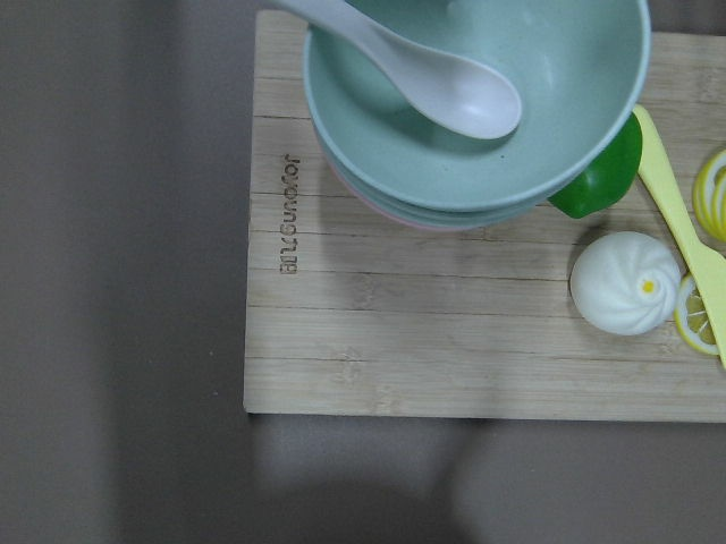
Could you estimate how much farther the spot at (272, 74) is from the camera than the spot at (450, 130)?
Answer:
4.8 centimeters
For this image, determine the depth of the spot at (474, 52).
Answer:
26.2 centimeters
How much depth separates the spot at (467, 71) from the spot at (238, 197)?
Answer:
7.0 centimeters
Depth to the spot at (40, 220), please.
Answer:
32.0 centimeters
